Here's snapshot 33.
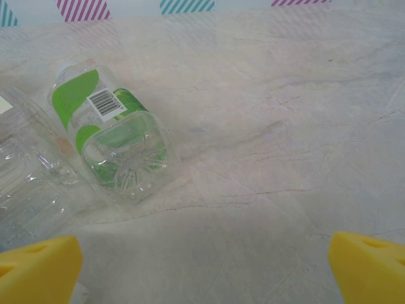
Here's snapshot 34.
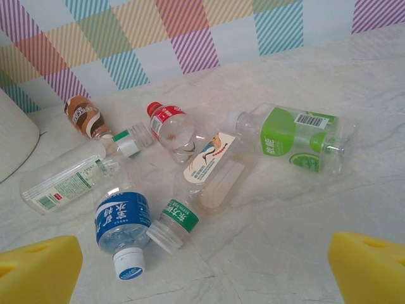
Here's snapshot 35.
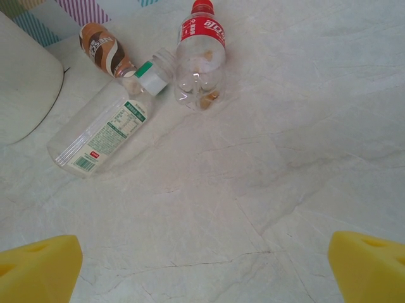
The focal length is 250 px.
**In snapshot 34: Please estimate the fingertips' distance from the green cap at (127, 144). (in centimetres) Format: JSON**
{"answer_cm": 33.6}

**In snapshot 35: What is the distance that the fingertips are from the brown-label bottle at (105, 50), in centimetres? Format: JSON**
{"answer_cm": 37.7}

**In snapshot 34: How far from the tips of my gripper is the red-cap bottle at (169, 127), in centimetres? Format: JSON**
{"answer_cm": 27.6}

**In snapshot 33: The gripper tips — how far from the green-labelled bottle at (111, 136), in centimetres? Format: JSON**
{"answer_cm": 9.4}

